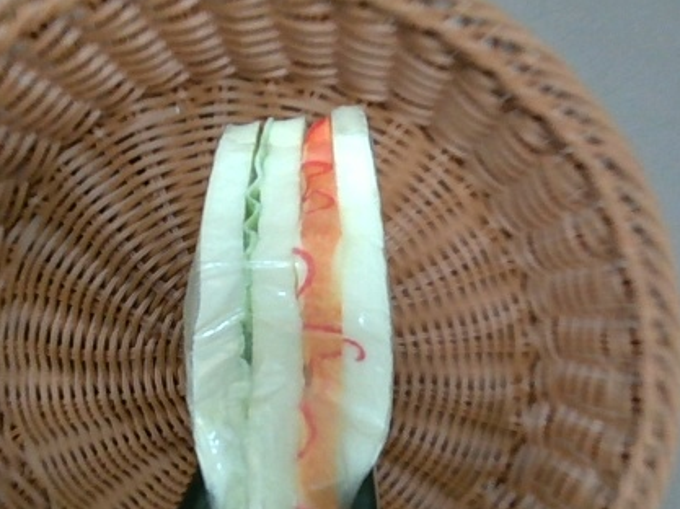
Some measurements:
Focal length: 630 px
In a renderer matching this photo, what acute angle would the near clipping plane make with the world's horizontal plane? 7°
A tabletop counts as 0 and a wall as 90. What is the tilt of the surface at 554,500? 58°
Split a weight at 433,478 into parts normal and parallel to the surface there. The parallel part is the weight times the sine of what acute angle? 5°
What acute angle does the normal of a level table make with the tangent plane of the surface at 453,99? 26°
